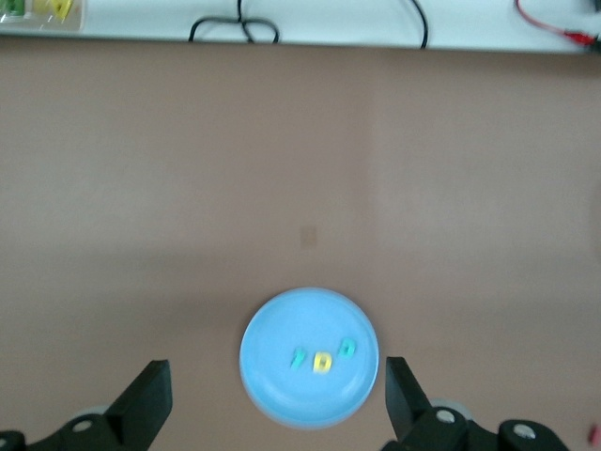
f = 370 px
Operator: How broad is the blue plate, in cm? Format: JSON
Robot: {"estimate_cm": 19.9}
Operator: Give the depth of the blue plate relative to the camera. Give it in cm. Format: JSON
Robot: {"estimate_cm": 53.7}
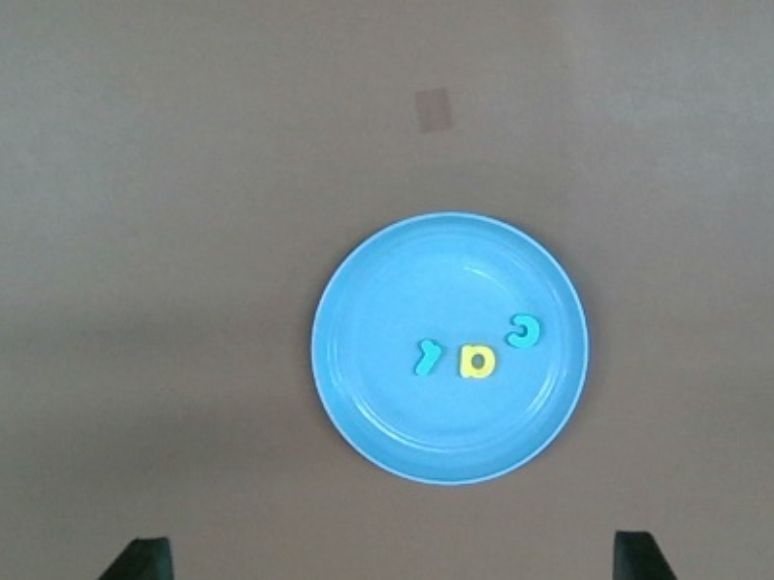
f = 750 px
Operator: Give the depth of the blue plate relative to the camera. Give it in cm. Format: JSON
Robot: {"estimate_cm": 55.2}
